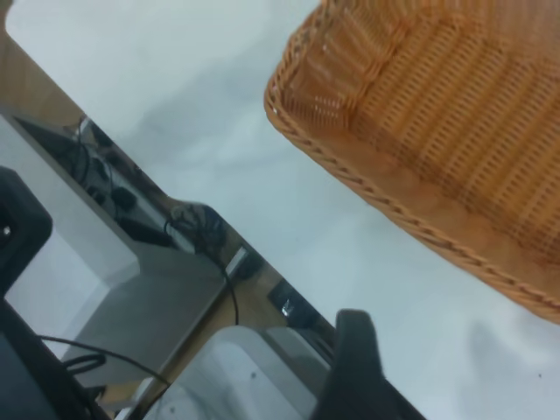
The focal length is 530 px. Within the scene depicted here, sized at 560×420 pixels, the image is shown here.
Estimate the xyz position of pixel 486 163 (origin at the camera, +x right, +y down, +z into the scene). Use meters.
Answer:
(0.170, -0.041, 0.433)

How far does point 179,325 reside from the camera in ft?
4.673

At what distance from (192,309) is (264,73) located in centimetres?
99.6

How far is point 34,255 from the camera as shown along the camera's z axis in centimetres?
48.2

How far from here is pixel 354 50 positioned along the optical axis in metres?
0.460

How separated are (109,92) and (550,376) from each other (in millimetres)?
534

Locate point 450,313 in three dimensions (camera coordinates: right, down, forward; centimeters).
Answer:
(14.1, 8.0, 43.3)

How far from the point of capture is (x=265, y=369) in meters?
0.833

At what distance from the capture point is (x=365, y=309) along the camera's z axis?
1.517ft

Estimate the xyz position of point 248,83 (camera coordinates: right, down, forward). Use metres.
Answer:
(-0.027, -0.136, 0.552)

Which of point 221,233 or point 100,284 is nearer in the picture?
point 100,284

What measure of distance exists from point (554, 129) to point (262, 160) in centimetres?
25.6

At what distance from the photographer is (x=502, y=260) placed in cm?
36.9

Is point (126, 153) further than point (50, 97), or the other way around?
point (50, 97)

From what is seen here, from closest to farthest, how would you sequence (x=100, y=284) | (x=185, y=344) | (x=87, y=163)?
(x=100, y=284) → (x=185, y=344) → (x=87, y=163)

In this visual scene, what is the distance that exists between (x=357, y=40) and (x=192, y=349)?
1256mm

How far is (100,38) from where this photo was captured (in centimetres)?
65.4

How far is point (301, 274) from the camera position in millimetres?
492

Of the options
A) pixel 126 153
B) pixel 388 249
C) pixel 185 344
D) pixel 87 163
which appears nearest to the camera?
pixel 388 249

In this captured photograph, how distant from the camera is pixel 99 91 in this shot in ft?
2.102

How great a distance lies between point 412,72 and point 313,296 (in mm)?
217

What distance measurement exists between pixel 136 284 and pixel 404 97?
82.3 centimetres

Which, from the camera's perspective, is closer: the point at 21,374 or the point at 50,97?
the point at 21,374
